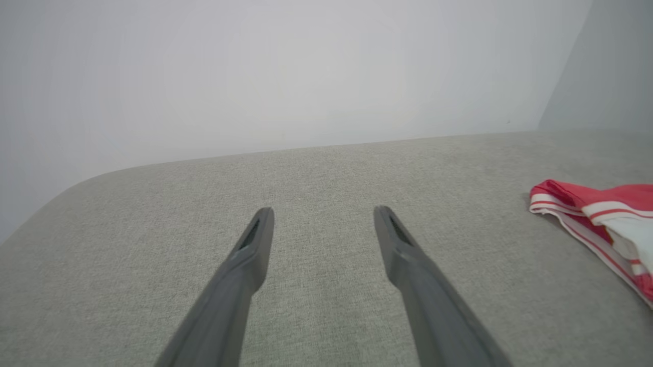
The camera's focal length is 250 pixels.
| nearer of pixel (373, 286) and pixel (195, 84) | pixel (373, 286) |
| pixel (170, 146) z distance from camera (m) | 0.516 |
| distance from camera to pixel (511, 312) (m) | 0.169 |
| pixel (265, 99) observed depth (m) | 0.506 |
| more remote of pixel (592, 209) and pixel (272, 122) | pixel (272, 122) |
| pixel (265, 99) / pixel (272, 122) distance (m) | 0.050 |
